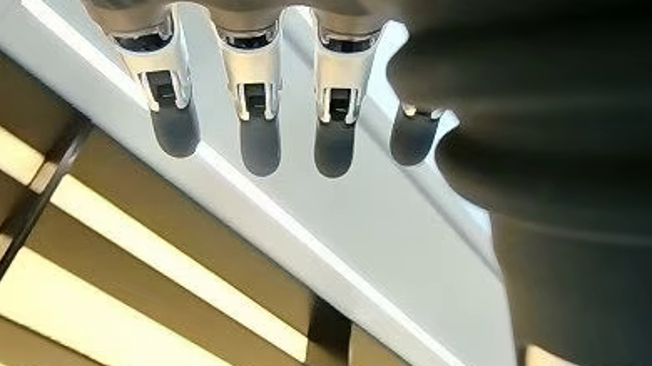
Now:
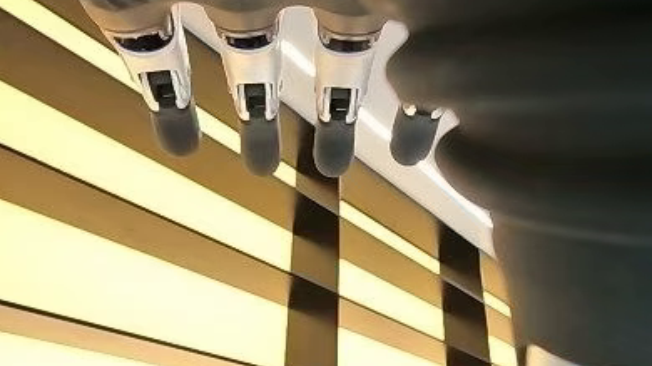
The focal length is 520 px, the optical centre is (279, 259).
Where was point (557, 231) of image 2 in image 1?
on the gripper
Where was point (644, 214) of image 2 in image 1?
on the gripper
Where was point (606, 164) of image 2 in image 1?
on the gripper
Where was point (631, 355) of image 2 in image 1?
on the gripper
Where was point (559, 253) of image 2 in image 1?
on the gripper
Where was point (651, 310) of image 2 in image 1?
on the gripper
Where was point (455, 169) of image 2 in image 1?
on the gripper
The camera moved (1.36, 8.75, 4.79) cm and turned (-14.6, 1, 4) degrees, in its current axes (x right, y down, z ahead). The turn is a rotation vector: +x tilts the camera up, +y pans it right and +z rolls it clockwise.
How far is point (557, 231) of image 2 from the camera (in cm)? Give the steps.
Match in image 1: it moves with the camera, so can't triangulate
Depth: about 6.8 cm
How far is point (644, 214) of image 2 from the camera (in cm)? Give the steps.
Match in image 1: it moves with the camera, so can't triangulate
Depth: about 6.0 cm
